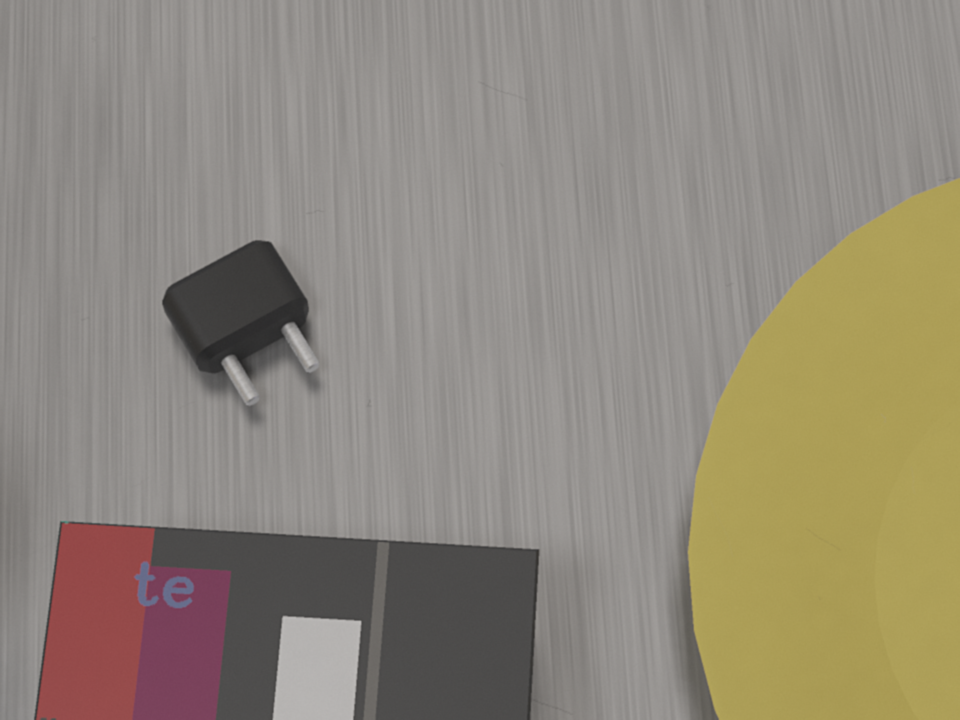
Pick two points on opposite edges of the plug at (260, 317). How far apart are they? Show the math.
True size ≈ 3.5 cm
Opposite edges: (191, 356), (303, 294)
Size in the image = √((303 - 191)² + (356 - 294)²) = 128 px
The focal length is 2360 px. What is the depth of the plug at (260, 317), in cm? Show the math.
Distance = focal length × true size / size in the image = 2360 × 3.5 / 128 = 64.5 cm
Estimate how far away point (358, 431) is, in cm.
65.8
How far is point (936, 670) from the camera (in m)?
0.629
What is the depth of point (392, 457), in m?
0.655
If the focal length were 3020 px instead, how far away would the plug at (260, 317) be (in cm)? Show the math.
Distance = focal length × true size / size in the image = 3020 × 3.5 / 128 = 82.6 cm
